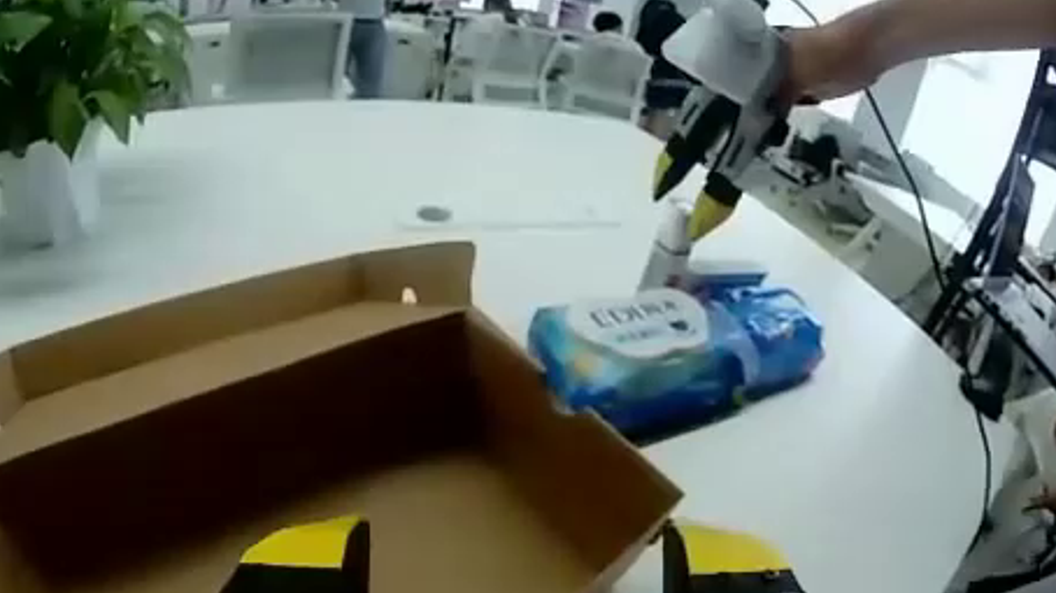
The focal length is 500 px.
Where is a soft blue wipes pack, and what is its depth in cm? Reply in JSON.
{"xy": [664, 361], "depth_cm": 31.0}
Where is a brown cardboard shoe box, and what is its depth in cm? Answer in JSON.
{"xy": [126, 449], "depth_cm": 17.7}
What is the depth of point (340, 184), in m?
0.585
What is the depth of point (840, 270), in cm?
70.2
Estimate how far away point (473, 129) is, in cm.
88.0
